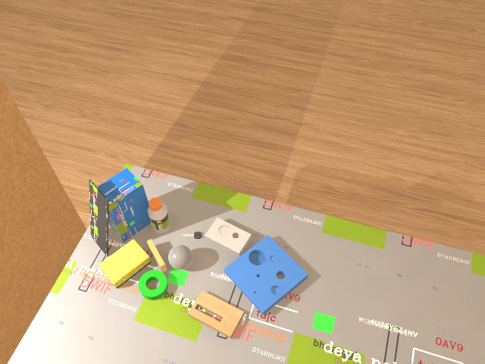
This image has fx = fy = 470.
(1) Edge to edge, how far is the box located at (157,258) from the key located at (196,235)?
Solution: 71 mm
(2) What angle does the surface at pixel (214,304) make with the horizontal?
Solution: 0°
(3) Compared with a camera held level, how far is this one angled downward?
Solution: 54°
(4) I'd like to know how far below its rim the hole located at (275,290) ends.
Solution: 6 mm
